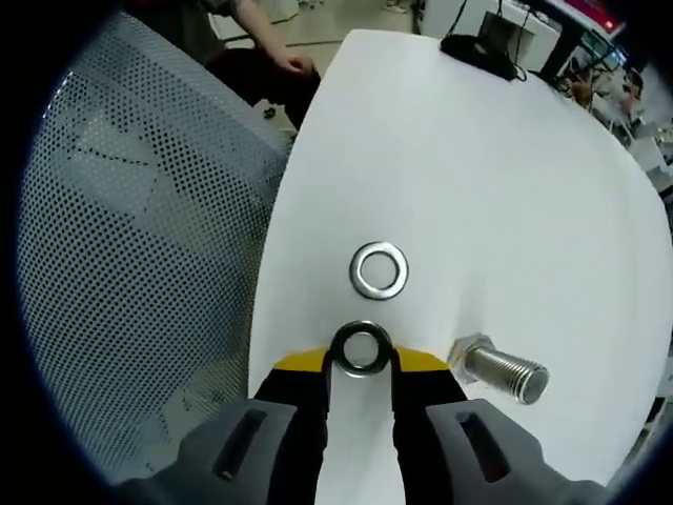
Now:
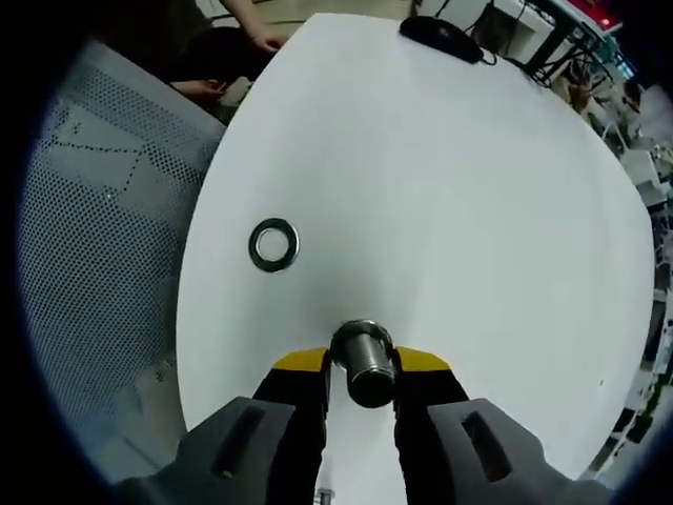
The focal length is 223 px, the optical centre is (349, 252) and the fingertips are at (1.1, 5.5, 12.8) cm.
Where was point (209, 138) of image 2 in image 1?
[274, 153]
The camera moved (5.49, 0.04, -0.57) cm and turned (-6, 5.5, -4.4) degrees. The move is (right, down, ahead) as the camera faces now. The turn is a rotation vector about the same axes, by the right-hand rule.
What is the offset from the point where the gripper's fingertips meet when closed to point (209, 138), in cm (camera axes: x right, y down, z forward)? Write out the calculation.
Match in image 1: (274, 153)
Lens distortion: too large to triangulate
Depth ~ 15.4 cm
Right of the camera ~ -12.7 cm
Down from the camera ~ -10.5 cm
From the fingertips = (right, down, depth) - fingertips = (-12.7, -10.5, 15.4) - (1.1, 5.5, 12.8) = (-13.8, -16.0, 2.6) cm
Between the fingers? no
